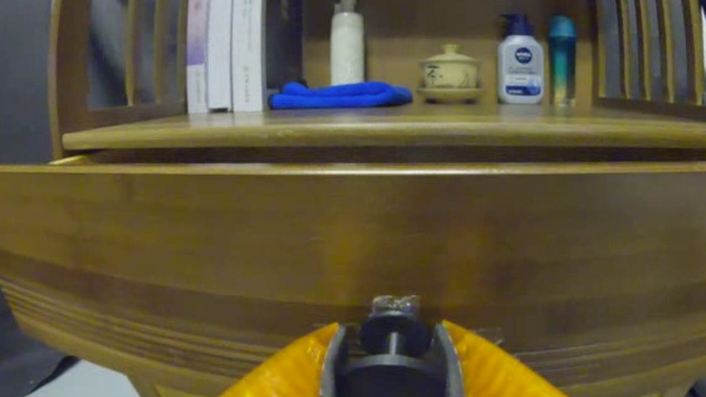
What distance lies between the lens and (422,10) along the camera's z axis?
0.486 meters

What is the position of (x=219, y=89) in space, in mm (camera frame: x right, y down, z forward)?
(-151, -135, 418)

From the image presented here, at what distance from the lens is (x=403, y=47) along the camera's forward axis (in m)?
0.506

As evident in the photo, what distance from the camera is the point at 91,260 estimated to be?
180 millimetres

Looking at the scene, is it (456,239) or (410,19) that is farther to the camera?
(410,19)

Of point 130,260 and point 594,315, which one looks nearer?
point 594,315

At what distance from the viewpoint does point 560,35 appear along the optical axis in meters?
0.438

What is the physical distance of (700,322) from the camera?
136mm

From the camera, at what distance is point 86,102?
277 millimetres

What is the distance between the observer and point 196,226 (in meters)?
0.160

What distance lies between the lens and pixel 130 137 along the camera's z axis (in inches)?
9.49

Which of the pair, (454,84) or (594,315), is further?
(454,84)

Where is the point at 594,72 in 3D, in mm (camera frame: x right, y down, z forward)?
(330, -196, 458)

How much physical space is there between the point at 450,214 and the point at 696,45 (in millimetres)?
323

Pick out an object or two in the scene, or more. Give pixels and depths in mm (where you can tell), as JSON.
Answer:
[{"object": "folded blue cloth", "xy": [338, 96], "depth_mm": 408}, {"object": "dark round knob", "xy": [392, 366], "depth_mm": 112}, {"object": "white spray bottle", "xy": [347, 33], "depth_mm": 472}, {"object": "small lidded pot", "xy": [450, 73], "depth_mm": 436}, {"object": "countertop", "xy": [651, 135]}, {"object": "lotion bottle", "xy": [519, 65], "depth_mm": 451}]

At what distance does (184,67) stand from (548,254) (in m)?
0.437

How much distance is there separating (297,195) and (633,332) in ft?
0.547

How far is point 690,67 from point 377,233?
34.3 centimetres
